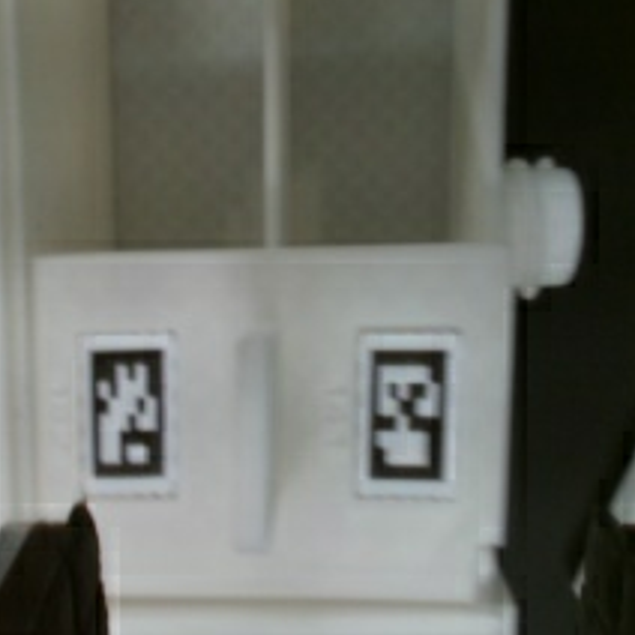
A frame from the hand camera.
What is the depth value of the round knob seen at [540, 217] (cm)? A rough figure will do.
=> 14cm
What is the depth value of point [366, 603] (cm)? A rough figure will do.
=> 13cm
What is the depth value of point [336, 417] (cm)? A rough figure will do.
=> 12cm
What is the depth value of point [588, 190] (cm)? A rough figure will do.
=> 17cm
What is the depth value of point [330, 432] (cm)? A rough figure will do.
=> 13cm
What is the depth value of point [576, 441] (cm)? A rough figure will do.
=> 18cm
